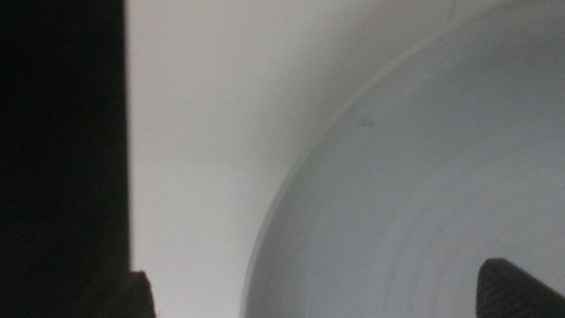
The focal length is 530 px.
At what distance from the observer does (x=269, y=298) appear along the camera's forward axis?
0.15 metres

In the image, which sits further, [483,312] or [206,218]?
[206,218]

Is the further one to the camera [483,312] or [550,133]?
[550,133]

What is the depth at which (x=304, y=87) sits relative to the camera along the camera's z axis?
5.40 inches

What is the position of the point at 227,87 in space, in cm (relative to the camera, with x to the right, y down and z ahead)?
(-1.4, -1.9, 13.8)

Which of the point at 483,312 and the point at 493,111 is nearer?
the point at 483,312

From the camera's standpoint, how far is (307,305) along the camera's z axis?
15.2 cm

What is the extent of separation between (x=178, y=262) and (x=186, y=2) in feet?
0.23

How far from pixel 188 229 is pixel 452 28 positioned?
88mm

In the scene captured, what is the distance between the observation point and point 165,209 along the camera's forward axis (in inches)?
5.77

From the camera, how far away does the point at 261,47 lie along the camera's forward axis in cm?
13.5

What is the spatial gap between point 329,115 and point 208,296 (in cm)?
6.3

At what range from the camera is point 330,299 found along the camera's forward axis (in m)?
0.15

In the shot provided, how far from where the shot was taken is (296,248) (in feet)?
0.48

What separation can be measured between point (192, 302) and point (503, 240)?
90 mm

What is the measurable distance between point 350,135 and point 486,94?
0.120 feet

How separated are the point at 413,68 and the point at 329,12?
26 mm

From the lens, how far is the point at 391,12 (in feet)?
0.43

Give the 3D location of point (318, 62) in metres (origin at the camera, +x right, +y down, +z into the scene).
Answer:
(0.009, -0.025, 0.136)

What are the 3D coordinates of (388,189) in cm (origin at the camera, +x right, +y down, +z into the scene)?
(2.9, 0.8, 14.3)

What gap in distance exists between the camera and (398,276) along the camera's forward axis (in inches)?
5.89
